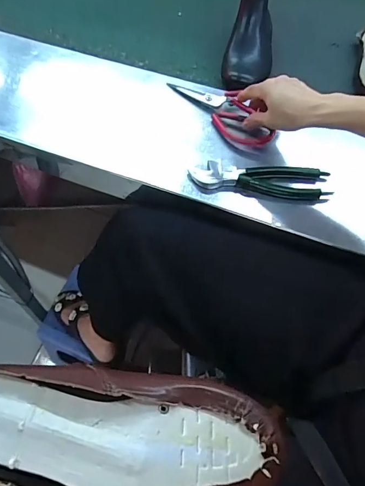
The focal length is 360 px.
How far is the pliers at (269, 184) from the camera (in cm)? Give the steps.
Edges: (190, 180), (332, 192)
True size across the line of sight: about 19.9 cm
Apparent size = sqrt((332 - 190)^2 + (192 - 180)^2) = 143 px
Distance = focal length * true size / apparent size = 360 * 19.9 / 143 = 50.1 cm
